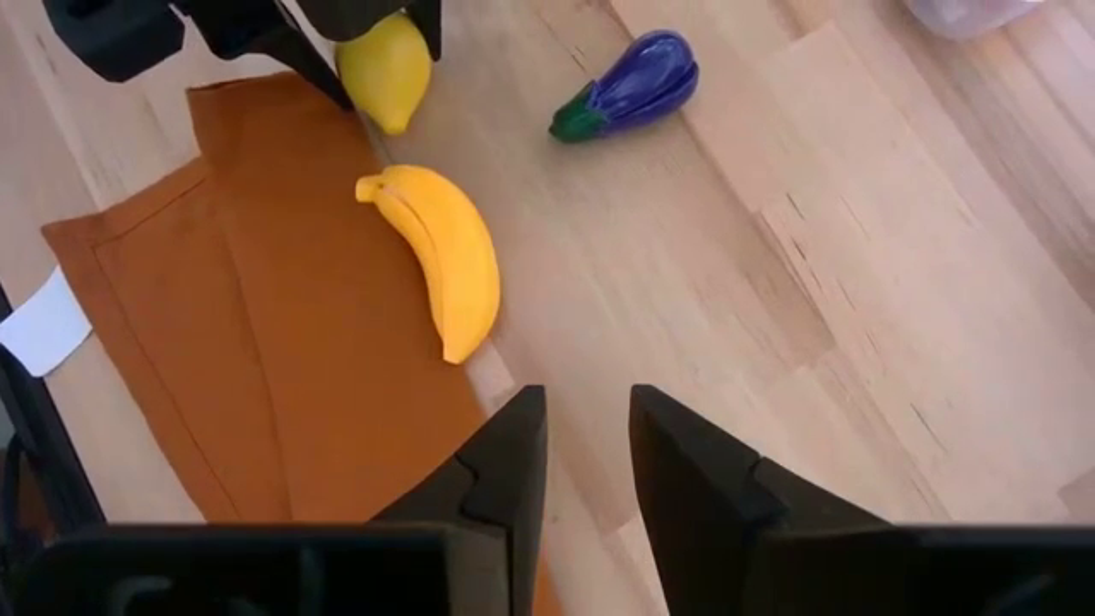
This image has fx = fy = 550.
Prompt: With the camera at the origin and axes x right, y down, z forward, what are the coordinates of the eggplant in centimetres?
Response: (4.6, -10.3, 25.3)

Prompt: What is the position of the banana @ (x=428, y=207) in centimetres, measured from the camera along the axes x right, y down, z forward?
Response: (-5.2, -4.6, 24.6)

